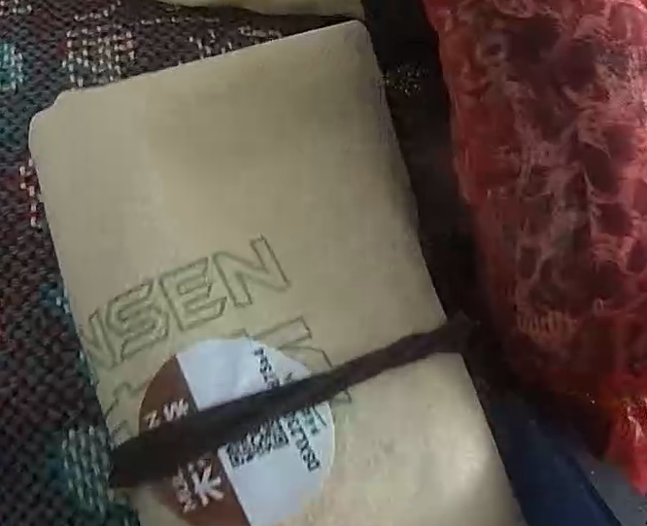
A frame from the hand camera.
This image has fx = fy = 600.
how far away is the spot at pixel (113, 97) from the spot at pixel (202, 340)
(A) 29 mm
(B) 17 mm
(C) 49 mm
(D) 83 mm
(C)
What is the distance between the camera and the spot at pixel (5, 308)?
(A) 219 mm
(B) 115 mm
(B)
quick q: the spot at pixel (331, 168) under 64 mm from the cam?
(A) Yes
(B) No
(B)
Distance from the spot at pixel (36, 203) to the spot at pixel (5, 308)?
26 mm
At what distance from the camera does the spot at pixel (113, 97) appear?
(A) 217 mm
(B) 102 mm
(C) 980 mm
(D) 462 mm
(B)
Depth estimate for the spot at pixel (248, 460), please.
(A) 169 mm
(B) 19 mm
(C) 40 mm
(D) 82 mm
(D)
